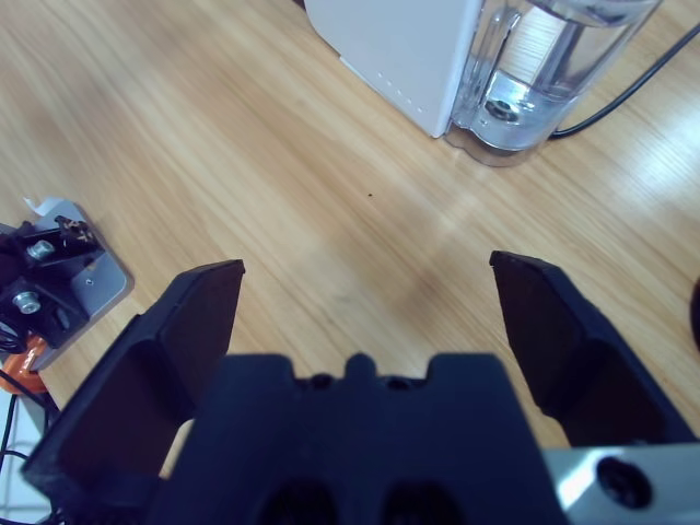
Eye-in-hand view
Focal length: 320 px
<question>Depth to the spot at (213, 255), please.</question>
<answer>10.7 inches.</answer>
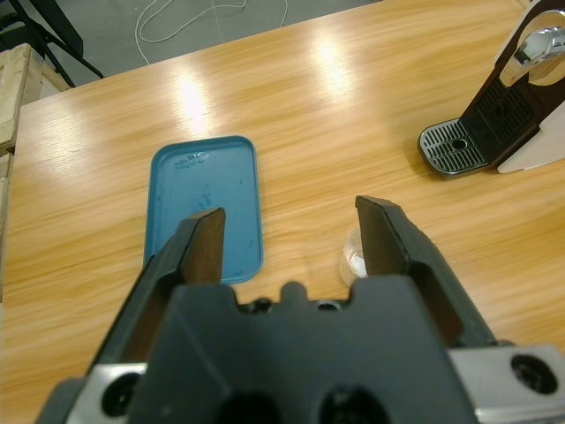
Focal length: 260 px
<question>Depth to the cup located at (352, 259), please.</question>
<answer>14.1 inches.</answer>
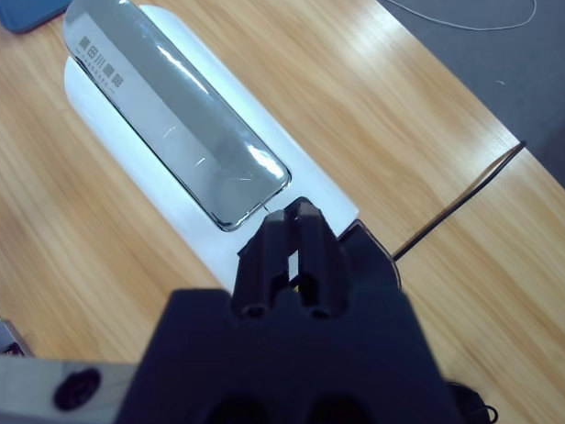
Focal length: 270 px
<question>Depth to the coffee machine located at (173, 144), please.</question>
<answer>6.0 inches.</answer>
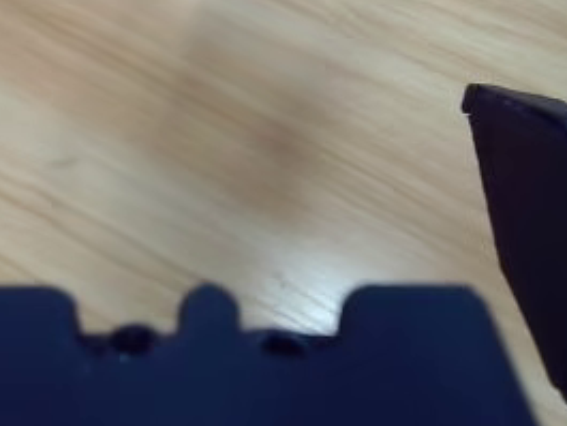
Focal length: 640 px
<question>Depth to the spot at (332, 202), please.</question>
<answer>12.0 inches.</answer>
